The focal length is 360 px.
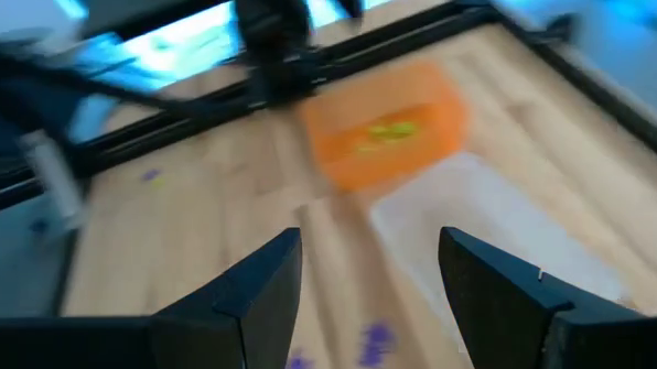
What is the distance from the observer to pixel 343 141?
20.07 inches

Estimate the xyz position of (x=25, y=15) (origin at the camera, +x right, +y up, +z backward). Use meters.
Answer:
(-2.238, 1.248, -2.693)

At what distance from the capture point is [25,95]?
0.506 metres

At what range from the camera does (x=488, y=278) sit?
76mm

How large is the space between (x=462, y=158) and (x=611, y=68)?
382 millimetres

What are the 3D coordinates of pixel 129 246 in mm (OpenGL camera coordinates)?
(-273, -85, -499)

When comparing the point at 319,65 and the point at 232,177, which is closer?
the point at 232,177

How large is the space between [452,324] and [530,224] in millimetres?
137

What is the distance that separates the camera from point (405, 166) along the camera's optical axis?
441mm

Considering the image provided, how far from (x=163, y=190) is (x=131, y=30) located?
0.533m

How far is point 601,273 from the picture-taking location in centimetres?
27.4

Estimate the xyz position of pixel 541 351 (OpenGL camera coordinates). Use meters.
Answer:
(0.036, -0.029, -0.059)

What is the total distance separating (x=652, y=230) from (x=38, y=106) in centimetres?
76.9

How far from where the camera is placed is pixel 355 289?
0.380 metres

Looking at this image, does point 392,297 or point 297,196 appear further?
point 297,196

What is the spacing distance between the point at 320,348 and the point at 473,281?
30.8 centimetres

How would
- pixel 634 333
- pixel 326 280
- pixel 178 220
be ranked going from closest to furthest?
pixel 634 333 → pixel 326 280 → pixel 178 220

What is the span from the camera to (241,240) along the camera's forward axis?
456 millimetres

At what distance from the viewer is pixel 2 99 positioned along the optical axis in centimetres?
48.9

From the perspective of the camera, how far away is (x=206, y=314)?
5.8cm

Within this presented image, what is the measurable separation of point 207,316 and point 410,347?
1.049 ft

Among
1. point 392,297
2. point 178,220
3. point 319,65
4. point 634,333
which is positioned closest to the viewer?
point 634,333
